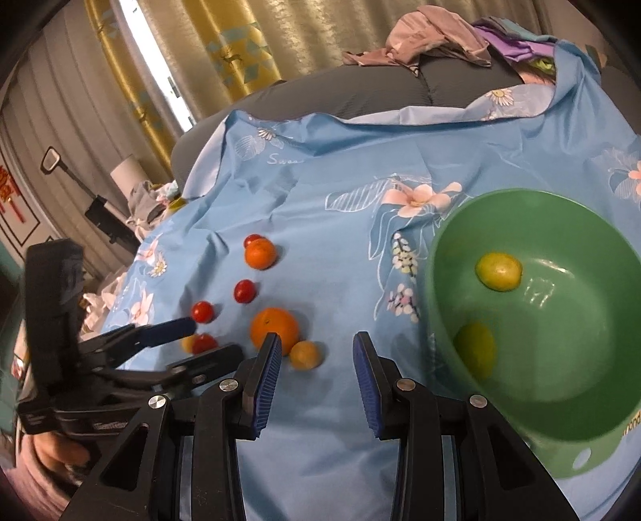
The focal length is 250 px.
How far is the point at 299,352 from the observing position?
0.197m

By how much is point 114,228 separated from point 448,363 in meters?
1.563

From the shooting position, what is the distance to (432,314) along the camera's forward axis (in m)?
0.119

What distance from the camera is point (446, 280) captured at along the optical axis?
171 mm

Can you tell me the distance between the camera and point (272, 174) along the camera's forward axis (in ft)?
1.706

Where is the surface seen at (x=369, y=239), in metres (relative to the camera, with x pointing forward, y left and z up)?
(0.286, -0.060, 0.043)

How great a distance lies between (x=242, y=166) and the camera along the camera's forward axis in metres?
0.534

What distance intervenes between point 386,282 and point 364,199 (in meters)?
0.128

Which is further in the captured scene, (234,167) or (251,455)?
(234,167)

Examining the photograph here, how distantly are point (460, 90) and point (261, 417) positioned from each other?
646 mm

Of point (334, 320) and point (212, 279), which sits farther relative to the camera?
point (212, 279)

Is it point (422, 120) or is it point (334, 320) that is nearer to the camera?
point (334, 320)

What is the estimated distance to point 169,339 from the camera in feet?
0.602

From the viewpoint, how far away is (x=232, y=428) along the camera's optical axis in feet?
0.202

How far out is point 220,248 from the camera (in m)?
0.368

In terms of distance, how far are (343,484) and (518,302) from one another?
0.673ft

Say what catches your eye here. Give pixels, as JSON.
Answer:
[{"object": "green bowl", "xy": [561, 384]}]

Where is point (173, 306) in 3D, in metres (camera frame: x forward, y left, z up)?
(0.329, 0.222, -0.048)
